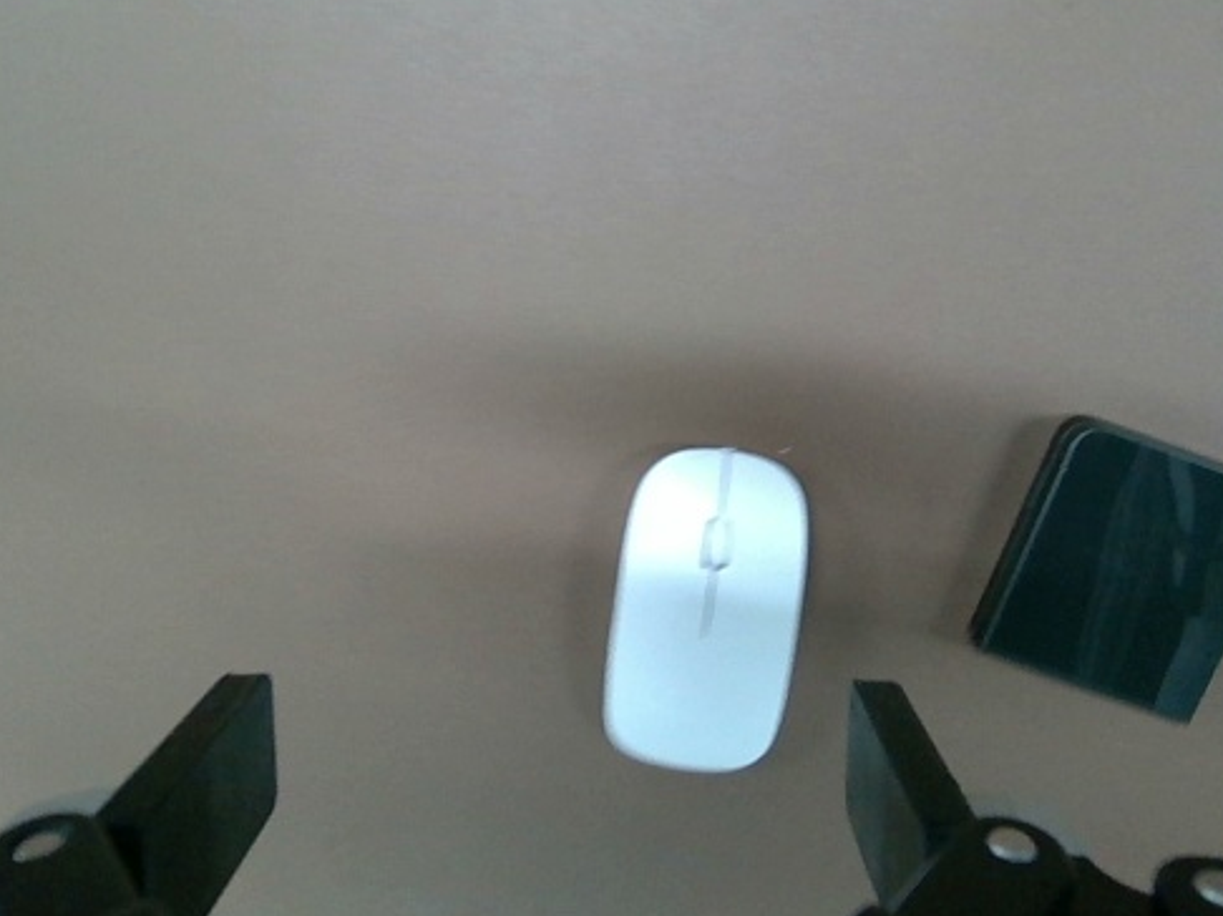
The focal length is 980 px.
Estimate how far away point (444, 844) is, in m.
0.356
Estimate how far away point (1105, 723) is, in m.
0.335
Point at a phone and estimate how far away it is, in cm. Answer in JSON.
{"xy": [1128, 564], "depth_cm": 31.0}
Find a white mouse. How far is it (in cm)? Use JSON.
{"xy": [705, 607], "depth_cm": 31.2}
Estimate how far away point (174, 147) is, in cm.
31.9
